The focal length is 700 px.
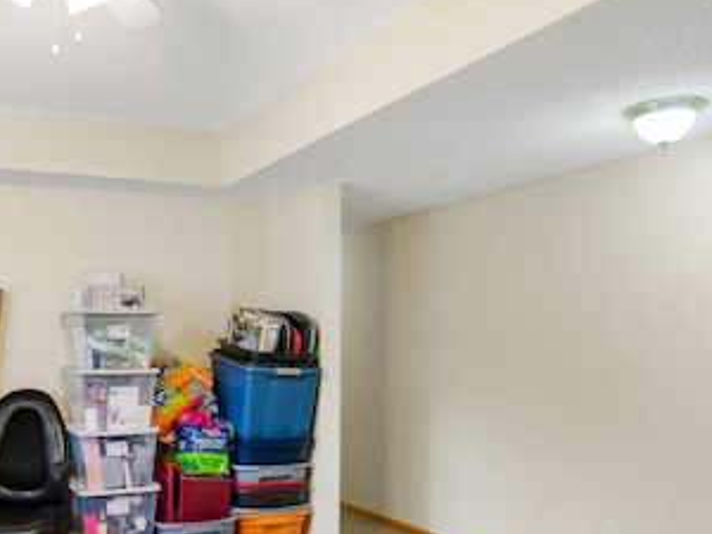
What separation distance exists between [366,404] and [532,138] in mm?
2520

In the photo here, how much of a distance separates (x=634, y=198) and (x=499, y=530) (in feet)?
6.32

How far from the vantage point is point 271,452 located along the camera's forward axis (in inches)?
141

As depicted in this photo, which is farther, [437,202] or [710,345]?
[437,202]

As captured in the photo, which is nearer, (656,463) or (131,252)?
(656,463)

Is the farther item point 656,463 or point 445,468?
point 445,468

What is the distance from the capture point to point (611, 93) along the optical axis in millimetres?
2697

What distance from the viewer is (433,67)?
2463mm

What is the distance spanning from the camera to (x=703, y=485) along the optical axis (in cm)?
321

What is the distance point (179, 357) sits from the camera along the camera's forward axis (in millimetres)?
4118

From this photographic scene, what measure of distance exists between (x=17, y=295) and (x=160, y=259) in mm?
874

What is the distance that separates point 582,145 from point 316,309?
1.48 meters

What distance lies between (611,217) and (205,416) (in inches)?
87.9

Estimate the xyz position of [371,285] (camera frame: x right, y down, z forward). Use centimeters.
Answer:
(7, 15, 516)

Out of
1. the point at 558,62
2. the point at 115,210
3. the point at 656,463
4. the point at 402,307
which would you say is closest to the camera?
the point at 558,62

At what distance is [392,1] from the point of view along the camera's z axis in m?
2.51

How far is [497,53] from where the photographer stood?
225 cm

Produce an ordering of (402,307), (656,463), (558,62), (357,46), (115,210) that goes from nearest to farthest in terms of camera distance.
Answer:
(558,62) < (357,46) < (656,463) < (115,210) < (402,307)

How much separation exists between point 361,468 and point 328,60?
10.4ft

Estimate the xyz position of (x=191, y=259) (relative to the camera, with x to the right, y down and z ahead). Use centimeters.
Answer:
(-104, -4, 423)

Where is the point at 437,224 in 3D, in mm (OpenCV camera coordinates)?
(478, -261, 4637)

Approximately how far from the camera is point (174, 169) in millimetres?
3799

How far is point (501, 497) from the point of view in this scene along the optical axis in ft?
13.3
